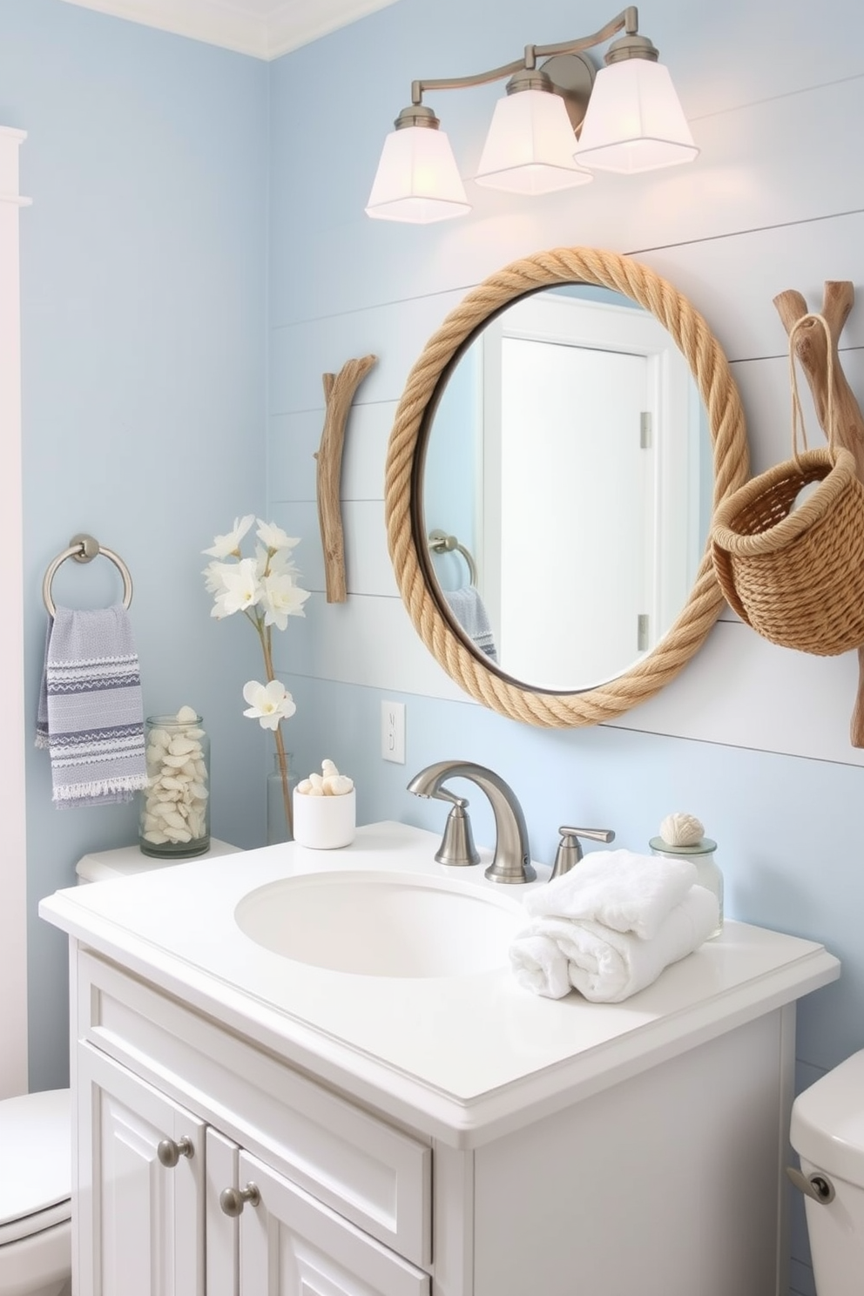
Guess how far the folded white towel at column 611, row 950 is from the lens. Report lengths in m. Roughly 1.933 meters.
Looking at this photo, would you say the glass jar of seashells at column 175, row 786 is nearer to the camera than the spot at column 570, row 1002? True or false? False.
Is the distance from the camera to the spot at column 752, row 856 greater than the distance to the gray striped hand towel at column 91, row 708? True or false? False.
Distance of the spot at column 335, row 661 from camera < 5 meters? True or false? True.
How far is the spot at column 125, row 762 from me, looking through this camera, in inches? Roughly 104.9 inches.
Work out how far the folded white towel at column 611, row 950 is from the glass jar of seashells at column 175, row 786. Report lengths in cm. Roughly 94.8 centimeters.
